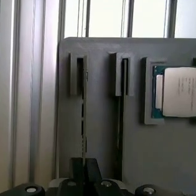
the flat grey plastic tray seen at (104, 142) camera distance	22.4 centimetres
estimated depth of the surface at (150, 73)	21.5 centimetres
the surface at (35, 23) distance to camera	21.5 centimetres
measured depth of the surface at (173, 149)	23.5 centimetres
